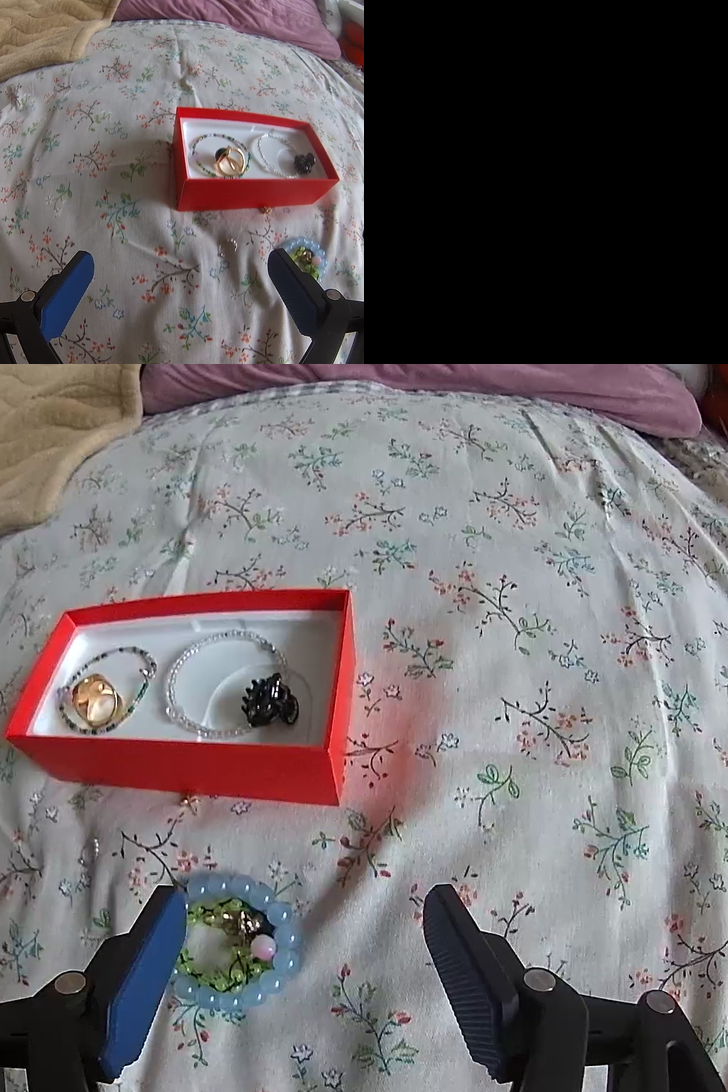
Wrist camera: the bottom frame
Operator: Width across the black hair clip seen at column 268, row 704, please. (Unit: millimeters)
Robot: 24 millimeters
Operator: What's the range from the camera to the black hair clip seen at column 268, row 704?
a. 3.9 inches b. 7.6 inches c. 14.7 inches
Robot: b.
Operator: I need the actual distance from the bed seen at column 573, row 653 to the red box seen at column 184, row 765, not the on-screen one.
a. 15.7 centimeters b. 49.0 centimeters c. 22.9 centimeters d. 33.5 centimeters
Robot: c.
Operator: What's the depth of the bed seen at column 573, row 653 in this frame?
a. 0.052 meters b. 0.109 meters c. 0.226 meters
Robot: c.
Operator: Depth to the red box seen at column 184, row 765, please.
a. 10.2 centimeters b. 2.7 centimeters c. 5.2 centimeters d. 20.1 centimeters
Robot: d.
